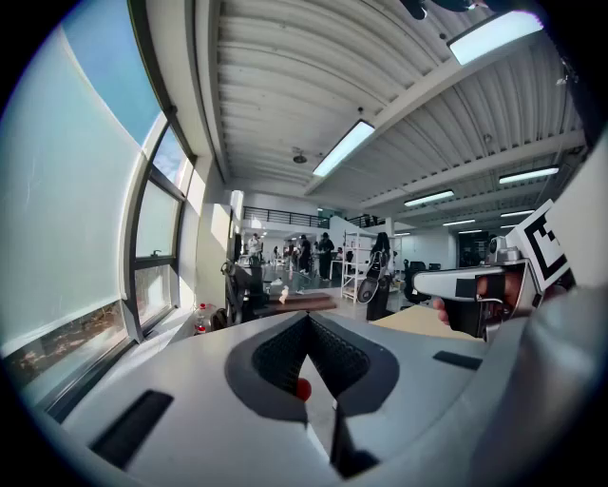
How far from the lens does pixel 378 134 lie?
4.363 feet

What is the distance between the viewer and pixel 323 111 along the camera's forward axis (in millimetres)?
1254

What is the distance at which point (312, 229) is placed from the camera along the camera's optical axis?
16.264ft

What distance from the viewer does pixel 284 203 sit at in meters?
4.929

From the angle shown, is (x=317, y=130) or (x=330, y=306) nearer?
(x=317, y=130)

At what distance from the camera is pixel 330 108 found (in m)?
1.210

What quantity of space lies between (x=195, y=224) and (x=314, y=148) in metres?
1.982

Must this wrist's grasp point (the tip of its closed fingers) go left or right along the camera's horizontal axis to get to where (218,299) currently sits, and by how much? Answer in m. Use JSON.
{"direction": "left", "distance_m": 1.132}

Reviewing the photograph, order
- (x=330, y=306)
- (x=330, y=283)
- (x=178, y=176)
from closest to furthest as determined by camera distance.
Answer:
(x=178, y=176)
(x=330, y=306)
(x=330, y=283)

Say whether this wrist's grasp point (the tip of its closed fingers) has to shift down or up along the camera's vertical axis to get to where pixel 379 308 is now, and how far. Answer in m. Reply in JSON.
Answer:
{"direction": "down", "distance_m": 1.067}

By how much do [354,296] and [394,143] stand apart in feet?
10.633

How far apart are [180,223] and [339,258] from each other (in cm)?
435.6

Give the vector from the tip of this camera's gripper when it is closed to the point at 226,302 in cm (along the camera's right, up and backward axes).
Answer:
(-103.1, -74.7, -153.1)

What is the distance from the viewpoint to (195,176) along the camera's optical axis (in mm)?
1566

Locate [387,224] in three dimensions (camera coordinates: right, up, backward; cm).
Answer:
(263.3, 56.5, -422.3)

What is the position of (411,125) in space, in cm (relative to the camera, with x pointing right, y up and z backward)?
(127.4, 139.5, -118.3)

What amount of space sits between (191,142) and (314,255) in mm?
4062

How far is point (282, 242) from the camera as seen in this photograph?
16.917ft

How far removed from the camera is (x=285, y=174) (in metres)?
2.695

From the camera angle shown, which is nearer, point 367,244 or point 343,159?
point 343,159

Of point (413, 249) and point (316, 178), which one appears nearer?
point (316, 178)

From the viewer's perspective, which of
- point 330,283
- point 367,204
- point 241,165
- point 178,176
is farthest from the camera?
point 330,283

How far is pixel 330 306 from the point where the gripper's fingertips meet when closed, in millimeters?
3136

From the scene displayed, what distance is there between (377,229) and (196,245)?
4876 millimetres

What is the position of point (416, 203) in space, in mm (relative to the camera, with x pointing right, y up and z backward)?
(2467, 854, -2650)

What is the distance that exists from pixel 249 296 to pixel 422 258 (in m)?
5.358

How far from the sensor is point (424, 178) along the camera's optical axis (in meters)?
2.226
